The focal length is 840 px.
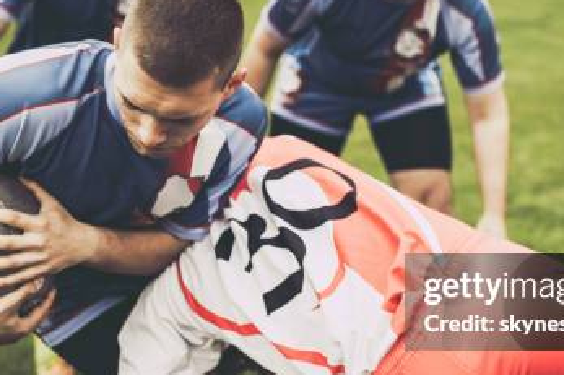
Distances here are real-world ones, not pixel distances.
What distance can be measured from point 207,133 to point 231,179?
0.53 feet

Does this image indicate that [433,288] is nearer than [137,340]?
Yes

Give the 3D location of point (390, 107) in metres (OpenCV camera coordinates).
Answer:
(0.58, -0.43, 4.49)

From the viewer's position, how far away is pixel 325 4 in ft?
13.6

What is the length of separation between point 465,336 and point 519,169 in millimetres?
4914

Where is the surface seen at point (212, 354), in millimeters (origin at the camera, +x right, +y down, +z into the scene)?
(-223, 535, 2698)

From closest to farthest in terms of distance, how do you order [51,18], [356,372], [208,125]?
[356,372] → [208,125] → [51,18]

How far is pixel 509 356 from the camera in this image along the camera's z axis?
2.00m

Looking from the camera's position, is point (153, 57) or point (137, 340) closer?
point (153, 57)

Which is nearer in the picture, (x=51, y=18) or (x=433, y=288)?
(x=433, y=288)

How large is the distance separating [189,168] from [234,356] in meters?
0.70

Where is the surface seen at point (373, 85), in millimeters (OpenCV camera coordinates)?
(480, -539, 4421)

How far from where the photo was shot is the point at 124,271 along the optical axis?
8.94 ft

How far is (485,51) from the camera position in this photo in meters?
4.03

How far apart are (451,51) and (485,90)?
0.87ft

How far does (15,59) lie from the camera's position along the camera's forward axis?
2.43 metres

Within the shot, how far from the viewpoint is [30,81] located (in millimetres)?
2377

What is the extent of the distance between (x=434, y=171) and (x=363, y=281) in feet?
7.61

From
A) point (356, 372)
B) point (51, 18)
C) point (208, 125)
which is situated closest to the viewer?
point (356, 372)

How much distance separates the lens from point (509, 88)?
9837 millimetres

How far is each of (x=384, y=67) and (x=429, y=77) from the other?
346 millimetres

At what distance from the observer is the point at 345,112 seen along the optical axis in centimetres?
456

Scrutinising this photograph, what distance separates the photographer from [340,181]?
235 centimetres
